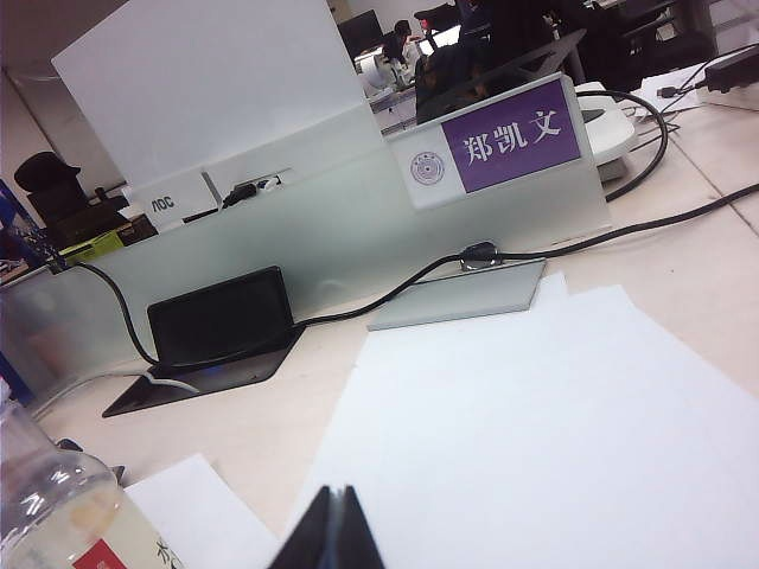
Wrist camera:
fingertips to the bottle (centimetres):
21.6
